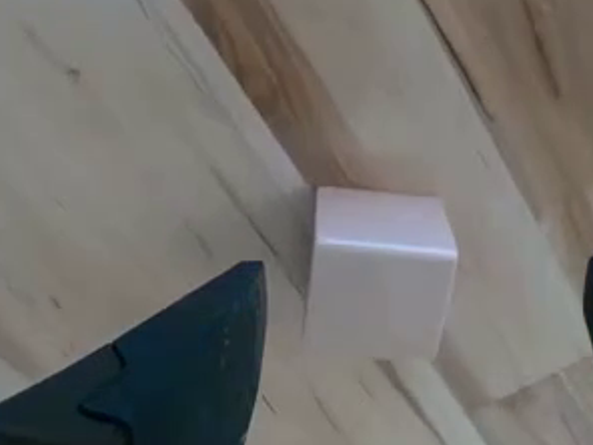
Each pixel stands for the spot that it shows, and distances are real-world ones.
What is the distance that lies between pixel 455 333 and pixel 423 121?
0.063 m

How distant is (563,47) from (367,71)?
0.046 meters

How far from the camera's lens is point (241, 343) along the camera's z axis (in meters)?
0.094

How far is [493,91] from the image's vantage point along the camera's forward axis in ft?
0.484

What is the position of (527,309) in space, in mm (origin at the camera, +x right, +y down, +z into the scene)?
(64, 24, 175)

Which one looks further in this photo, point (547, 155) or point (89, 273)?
point (89, 273)

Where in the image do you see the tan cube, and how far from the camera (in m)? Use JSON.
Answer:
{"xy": [379, 275], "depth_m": 0.138}

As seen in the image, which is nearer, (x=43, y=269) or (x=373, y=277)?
(x=373, y=277)

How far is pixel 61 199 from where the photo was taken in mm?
165

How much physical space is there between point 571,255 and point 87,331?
0.131 meters

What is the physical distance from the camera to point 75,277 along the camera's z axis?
175mm

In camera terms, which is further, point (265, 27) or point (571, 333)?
point (571, 333)

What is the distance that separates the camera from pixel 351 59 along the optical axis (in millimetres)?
146

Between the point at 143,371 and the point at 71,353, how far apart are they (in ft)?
0.411

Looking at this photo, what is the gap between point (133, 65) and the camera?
14.9 cm

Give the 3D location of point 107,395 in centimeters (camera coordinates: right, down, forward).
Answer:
(-1.8, 1.7, 6.7)

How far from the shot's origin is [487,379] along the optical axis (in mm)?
186

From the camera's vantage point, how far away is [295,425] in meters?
0.196
